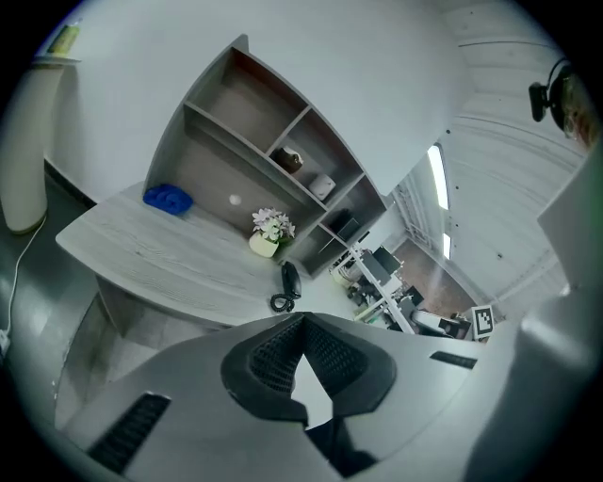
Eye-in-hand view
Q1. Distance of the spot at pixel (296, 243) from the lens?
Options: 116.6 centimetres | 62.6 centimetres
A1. 62.6 centimetres

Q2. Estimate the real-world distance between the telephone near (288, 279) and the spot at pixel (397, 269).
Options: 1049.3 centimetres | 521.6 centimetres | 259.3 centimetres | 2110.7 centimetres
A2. 259.3 centimetres

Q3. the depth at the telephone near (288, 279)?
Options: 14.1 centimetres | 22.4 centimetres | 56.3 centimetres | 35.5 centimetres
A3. 56.3 centimetres

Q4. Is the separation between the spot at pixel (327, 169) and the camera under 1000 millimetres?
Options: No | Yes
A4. Yes

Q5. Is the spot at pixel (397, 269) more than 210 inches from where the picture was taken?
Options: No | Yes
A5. No

